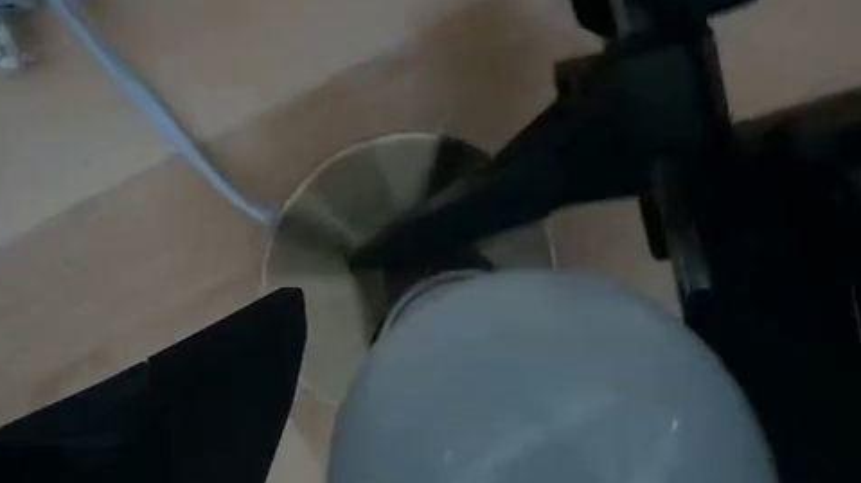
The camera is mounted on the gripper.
Relative to my fingertips, how far to the side is the pale disc in cm?
=> Measured sideways from the fingers, the position of the pale disc is 3.5 centimeters to the left.
Tell me the along-axis distance from the gripper's tips to the pale disc. Measure in cm.
=> Depth-wise, along the approach, the pale disc lies in front of the fingers by 9.3 centimeters.
